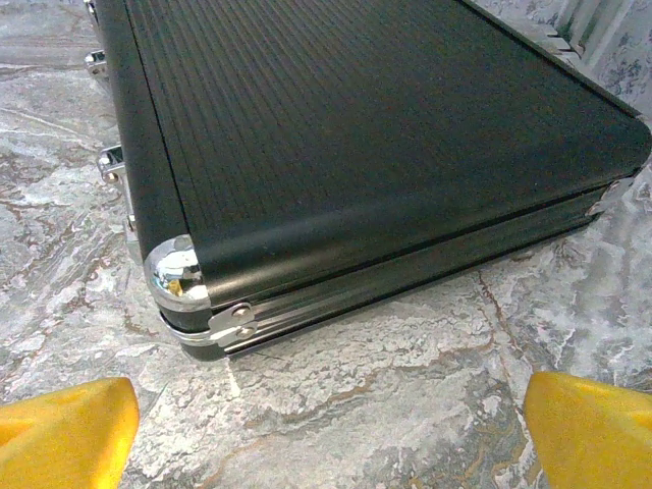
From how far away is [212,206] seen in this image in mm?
119

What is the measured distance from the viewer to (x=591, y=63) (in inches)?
15.93

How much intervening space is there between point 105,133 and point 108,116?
1.8cm

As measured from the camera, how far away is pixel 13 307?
170 millimetres

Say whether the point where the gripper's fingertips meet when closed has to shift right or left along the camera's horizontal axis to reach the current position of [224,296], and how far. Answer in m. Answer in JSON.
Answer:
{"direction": "left", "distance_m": 0.029}

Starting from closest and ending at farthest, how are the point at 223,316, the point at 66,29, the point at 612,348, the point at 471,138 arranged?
the point at 223,316, the point at 471,138, the point at 612,348, the point at 66,29

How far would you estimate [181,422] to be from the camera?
5.70 inches

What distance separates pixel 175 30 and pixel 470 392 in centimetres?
20.6

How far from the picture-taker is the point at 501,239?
162 mm

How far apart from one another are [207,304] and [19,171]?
0.610ft

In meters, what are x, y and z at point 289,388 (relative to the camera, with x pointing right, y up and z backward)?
(-0.015, -0.056, -0.154)

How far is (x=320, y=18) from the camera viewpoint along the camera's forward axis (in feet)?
0.668

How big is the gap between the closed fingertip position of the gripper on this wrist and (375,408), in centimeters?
6.6

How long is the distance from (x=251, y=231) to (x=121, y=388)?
0.167 ft

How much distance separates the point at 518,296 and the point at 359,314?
7.6cm

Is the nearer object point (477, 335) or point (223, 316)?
point (223, 316)

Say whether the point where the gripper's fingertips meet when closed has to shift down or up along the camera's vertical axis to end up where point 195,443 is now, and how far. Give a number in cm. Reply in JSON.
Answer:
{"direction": "down", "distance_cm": 3.5}

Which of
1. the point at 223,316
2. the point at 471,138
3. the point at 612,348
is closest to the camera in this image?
the point at 223,316

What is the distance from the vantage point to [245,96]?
15.5cm

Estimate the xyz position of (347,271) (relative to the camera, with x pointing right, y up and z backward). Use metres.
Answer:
(0.007, -0.009, -0.130)

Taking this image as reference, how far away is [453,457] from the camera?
0.142 metres

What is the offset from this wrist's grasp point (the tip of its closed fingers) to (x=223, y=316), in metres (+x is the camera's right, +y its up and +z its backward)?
(-0.032, 0.014, -0.024)

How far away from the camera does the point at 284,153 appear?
135 mm

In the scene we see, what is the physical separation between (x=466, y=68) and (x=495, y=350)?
12.6 cm

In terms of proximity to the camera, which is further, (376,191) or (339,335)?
(339,335)

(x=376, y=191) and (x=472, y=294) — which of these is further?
(x=472, y=294)

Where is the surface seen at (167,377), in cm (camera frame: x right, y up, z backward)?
(-6.2, -5.2, -15.5)
